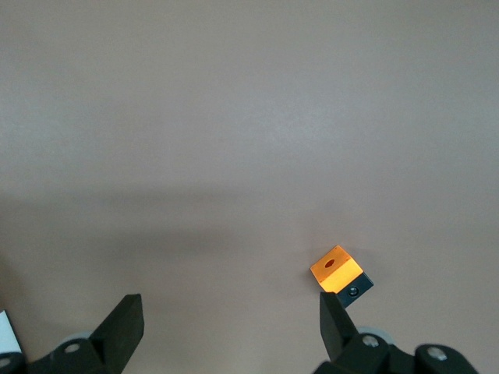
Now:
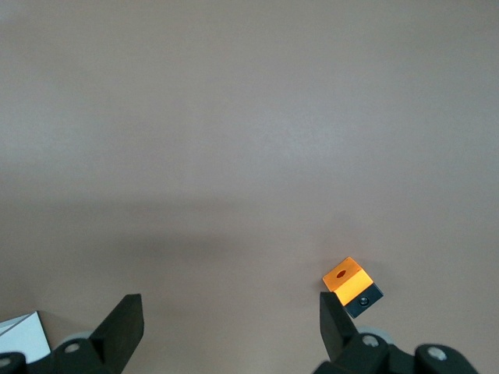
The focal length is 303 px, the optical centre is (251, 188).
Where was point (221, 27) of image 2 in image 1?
out of view
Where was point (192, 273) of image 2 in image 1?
[173, 265]
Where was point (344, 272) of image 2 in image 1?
[332, 261]
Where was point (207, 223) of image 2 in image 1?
[187, 212]
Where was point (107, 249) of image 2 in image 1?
[80, 242]
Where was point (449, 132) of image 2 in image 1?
[442, 113]
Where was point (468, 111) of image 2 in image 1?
[462, 90]
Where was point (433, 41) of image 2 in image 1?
[426, 15]
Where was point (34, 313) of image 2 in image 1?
[2, 312]
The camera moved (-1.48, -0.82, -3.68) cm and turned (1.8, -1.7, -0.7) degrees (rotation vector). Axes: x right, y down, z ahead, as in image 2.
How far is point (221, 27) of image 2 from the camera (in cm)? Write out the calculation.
Same point in image 1: out of view, so can't triangulate
Depth: about 56.9 cm
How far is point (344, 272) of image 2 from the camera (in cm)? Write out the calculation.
Same point in image 1: (332, 261)
Lens distortion: small
With the camera's turn undone = (332, 261) rotated by (-1.8, 1.7, 0.7) degrees = (341, 273)
Disparity in x = 341 - 344 = -3 px, too small to triangulate
Depth: about 57.0 cm
